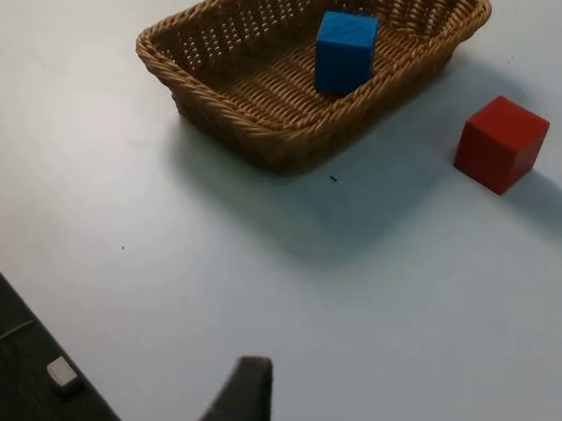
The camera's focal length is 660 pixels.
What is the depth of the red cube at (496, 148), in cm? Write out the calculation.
Physical size ≈ 6.8 cm
Edge pixels: (478, 182), (520, 107)
Size in the image = √((520 - 478)² + (182 - 107)²) = 86 px
Distance = focal length · physical size / size in the image = 660 · 6.8 / 86 = 52.2 cm
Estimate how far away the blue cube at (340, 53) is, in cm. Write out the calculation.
Physical size ≈ 4.9 cm
Edge pixels: (316, 50), (372, 58)
Size in the image = √((372 - 316)² + (58 - 50)²) = 57 px
Distance = focal length · physical size / size in the image = 660 · 4.9 / 57 = 56.7 cm
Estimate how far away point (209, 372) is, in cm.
42.6
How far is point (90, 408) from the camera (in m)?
1.20
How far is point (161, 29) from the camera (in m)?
0.57
